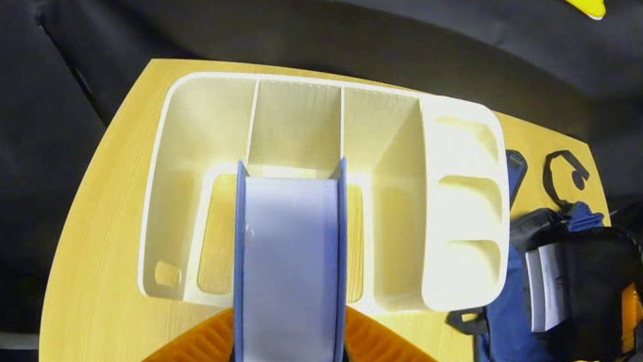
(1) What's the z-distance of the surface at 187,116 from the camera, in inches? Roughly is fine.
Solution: Roughly 11 inches from the viewpoint.
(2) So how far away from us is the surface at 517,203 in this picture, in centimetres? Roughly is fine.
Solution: The surface at 517,203 sits about 47 centimetres away.
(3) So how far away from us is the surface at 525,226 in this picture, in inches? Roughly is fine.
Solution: Looks like 15 inches.
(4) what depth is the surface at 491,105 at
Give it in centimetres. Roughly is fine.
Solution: Looks like 55 centimetres.
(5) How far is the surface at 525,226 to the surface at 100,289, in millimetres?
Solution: Straight line: 627 millimetres.
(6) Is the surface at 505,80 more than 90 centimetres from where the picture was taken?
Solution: no
